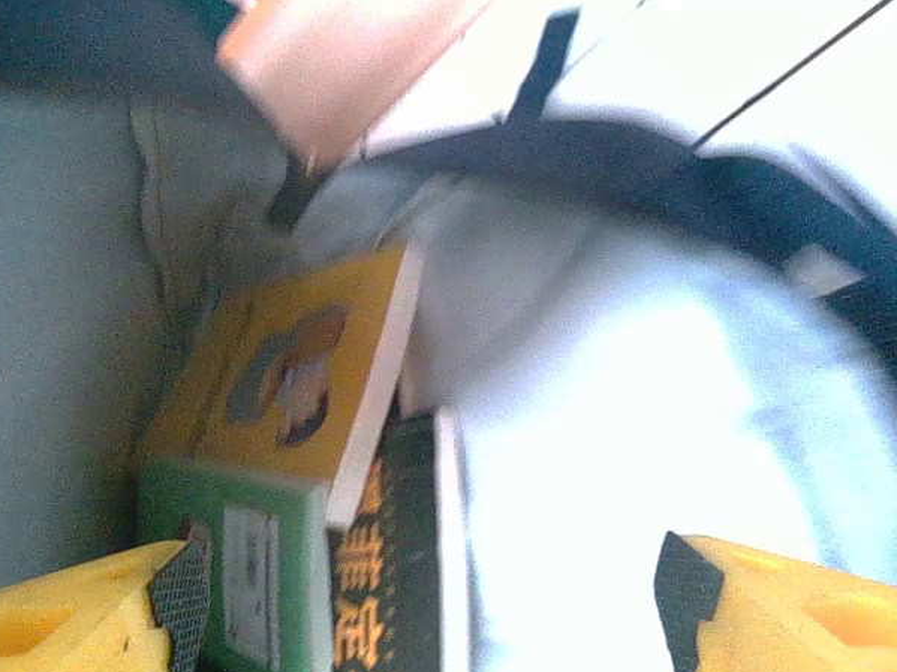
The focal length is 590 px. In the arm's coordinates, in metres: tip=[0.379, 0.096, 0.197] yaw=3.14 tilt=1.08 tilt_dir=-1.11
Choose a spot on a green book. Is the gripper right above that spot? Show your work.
Green book: at (238, 570)
Spot straight below the gripper: (741, 600)
Gap right in the image ≈ -0.200 m
Gap up in the image ≈ 0.020 m
Image right, in the arm's axes = (cos(yaw), sin(yaw)) = (cos(3.14), sin(3.14)) = (-1.000, 0.002)
Image up, in the arm's axes = (-sin(yaw), cos(yaw)) = (-0.002, -1.000)
Move = gap right * image right + gap up * image up = -0.200 * (-1.000, 0.002) + 0.020 * (-0.002, -1.000) = (0.200, -0.020) m
Goal = tip + move = (0.379, 0.096) + (0.200, -0.020) = (0.579, 0.076) m
Length of the move = sqrt(0.200^2 + (-0.020)^2) = 0.201 m
Lined up (within 0.02 m)? 0.201 >= 0.02, so no
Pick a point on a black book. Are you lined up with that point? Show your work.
Black book: at (396, 587)
Spot straight below the gripper: (741, 600)
Gap right in the image ≈ -0.125 m
Gap up in the image ≈ 0.010 m
Image right, in the arm's axes = (cos(yaw), sin(yaw)) = (cos(3.14), sin(3.14)) = (-1.000, 0.002)
Image up, in the arm's axes = (-sin(yaw), cos(yaw)) = (-0.002, -1.000)
Move = gap right * image right + gap up * image up = -0.125 * (-1.000, 0.002) + 0.010 * (-0.002, -1.000) = (0.125, -0.010) m
Goal = tip + move = (0.379, 0.096) + (0.125, -0.010) = (0.504, 0.086) m
Length of the move = sqrt(0.125^2 + (-0.010)^2) = 0.125 m
Lined up (within 0.02 m)? 0.125 >= 0.02, so no
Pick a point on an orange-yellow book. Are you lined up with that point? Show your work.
Orange-yellow book: at (289, 374)
Spot straight below the gripper: (741, 600)
Gap right in the image ≈ -0.182 m
Gap up in the image ≈ 0.120 m
Image right, in the arm's axes = (cos(yaw), sin(yaw)) = (cos(3.14), sin(3.14)) = (-1.000, 0.002)
Image up, in the arm's axes = (-sin(yaw), cos(yaw)) = (-0.002, -1.000)
Move = gap right * image right + gap up * image up = -0.182 * (-1.000, 0.002) + 0.120 * (-0.002, -1.000) = (0.182, -0.120) m
Goal = tip + move = (0.379, 0.096) + (0.182, -0.120) = (0.561, -0.024) m
Length of the move = sqrt(0.182^2 + (-0.120)^2) = 0.218 m
Lined up (within 0.02 m)? 0.218 >= 0.02, so no
